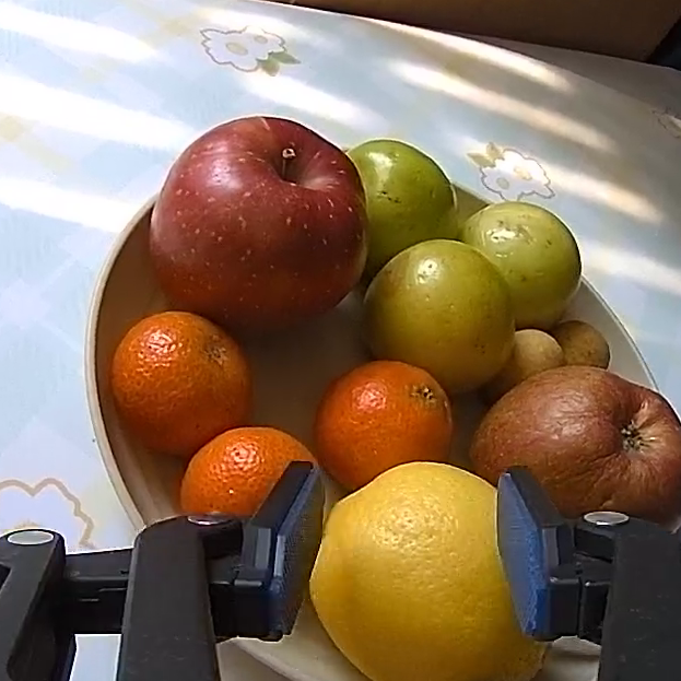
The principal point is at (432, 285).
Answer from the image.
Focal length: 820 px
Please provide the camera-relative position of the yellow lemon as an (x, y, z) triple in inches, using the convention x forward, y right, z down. [6.6, 0.0, 2.6]
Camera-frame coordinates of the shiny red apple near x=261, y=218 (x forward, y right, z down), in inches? [8.0, -1.4, -0.7]
